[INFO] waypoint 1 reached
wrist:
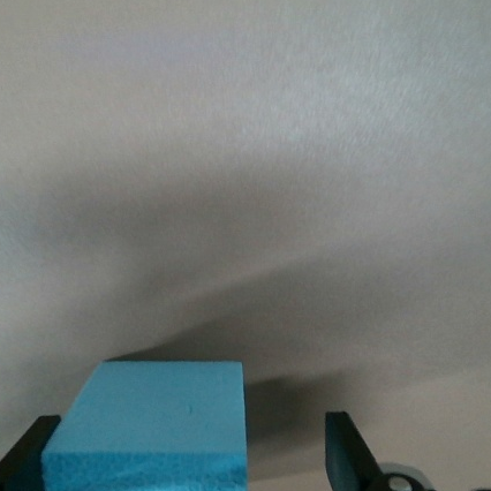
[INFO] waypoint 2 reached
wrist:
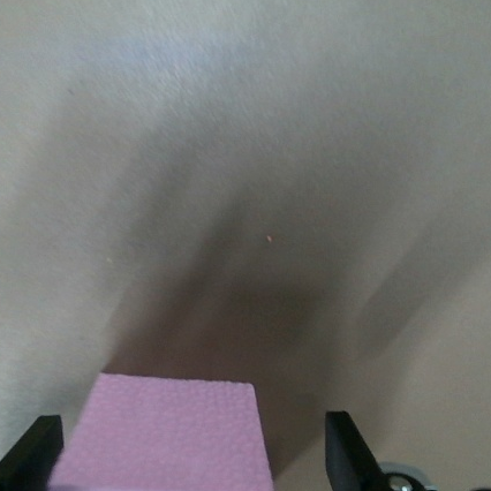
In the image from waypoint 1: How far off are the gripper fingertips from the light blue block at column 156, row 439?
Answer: 3.7 centimeters from the fingertips.
